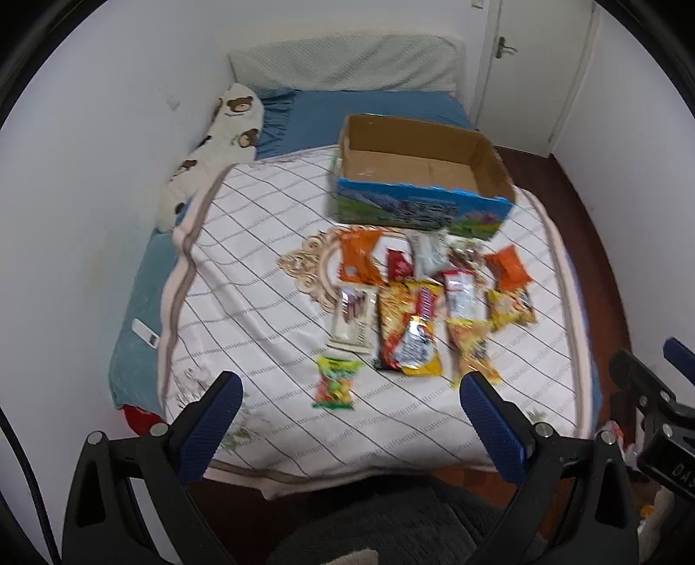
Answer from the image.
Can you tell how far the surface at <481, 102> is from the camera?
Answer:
approx. 1.367 m
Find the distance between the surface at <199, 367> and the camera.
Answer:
approx. 0.381 m
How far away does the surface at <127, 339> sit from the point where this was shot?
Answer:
approx. 0.697 m
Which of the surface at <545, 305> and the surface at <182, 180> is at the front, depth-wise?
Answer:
the surface at <545, 305>
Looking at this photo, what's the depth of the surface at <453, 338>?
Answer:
approx. 0.379 m
